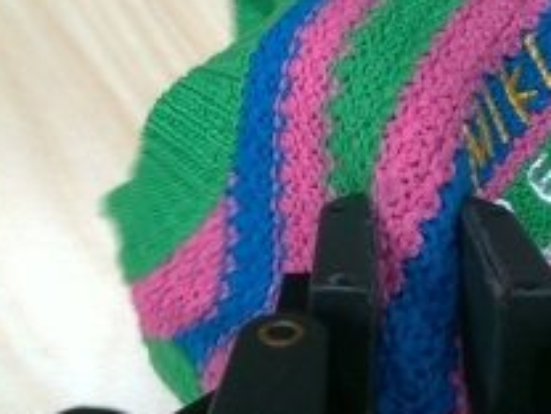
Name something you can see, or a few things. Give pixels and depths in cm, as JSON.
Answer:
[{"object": "striped knit hat", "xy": [427, 80], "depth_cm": 10.3}]

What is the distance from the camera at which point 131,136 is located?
0.179 meters

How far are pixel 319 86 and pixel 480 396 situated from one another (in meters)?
0.066

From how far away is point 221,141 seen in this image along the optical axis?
12.6 cm

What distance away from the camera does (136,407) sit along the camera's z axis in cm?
16.0

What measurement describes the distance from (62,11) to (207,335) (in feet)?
0.440

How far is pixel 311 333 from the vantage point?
0.067m

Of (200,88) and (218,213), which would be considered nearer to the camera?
(218,213)

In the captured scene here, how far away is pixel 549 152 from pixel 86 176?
13.1 centimetres

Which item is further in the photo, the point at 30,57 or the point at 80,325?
the point at 30,57

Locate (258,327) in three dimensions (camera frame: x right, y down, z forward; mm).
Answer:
(-2, 14, 69)

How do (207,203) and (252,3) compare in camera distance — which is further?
(252,3)

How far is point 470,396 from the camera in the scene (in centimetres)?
8.0

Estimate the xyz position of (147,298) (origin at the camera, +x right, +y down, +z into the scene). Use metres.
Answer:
(-0.026, 0.019, 0.124)

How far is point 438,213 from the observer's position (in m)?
0.091

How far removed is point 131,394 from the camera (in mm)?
161

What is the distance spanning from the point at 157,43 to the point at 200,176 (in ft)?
0.247

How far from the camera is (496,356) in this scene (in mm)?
68
